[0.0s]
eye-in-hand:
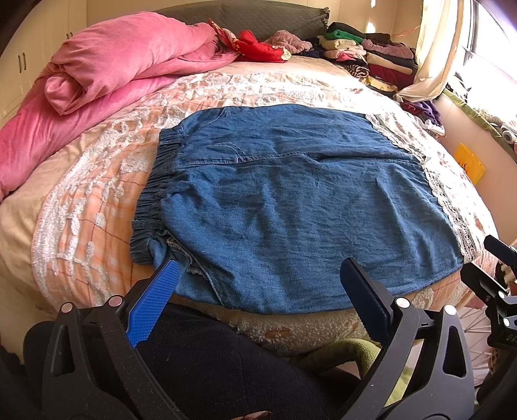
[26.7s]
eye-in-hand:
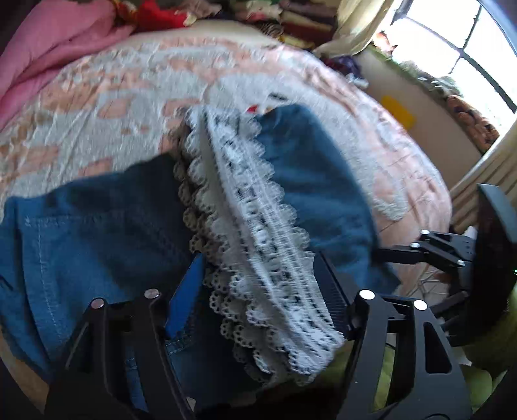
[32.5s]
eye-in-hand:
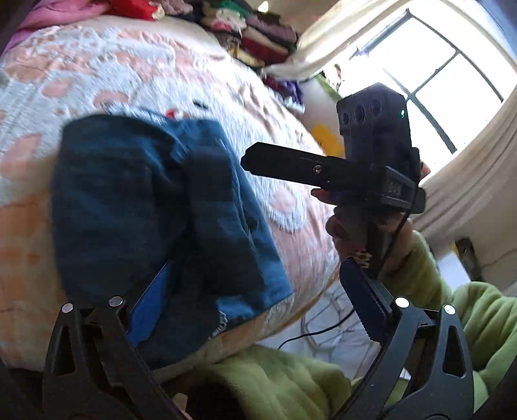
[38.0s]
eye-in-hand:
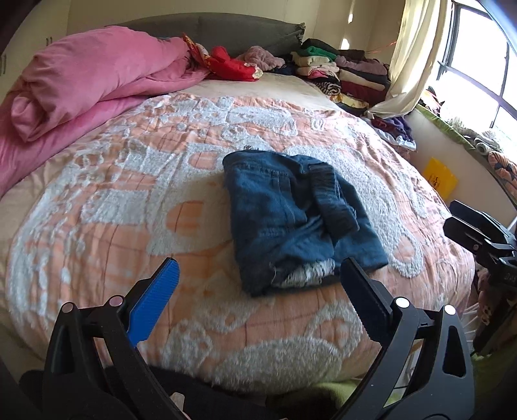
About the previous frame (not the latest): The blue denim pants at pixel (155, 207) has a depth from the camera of 14.2 cm.
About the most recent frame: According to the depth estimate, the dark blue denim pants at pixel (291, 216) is 19.5 cm from the camera.
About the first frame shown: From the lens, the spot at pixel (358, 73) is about 122.6 cm away.
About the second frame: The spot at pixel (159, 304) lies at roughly 6.8 cm from the camera.
